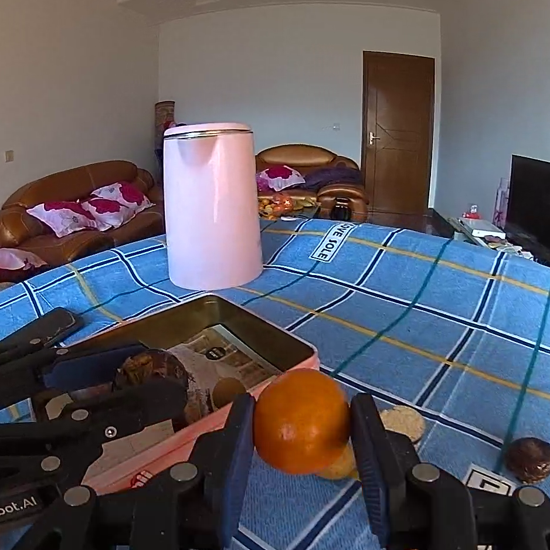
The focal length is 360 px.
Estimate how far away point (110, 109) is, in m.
3.043
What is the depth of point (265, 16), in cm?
331.5
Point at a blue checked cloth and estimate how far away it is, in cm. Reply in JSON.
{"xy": [501, 351], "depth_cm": 33.1}
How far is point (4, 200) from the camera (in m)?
2.002
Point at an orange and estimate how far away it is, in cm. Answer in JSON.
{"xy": [300, 422], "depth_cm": 10.6}
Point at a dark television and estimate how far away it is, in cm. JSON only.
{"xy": [549, 209], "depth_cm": 142.1}
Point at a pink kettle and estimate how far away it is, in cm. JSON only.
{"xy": [211, 205], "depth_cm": 43.0}
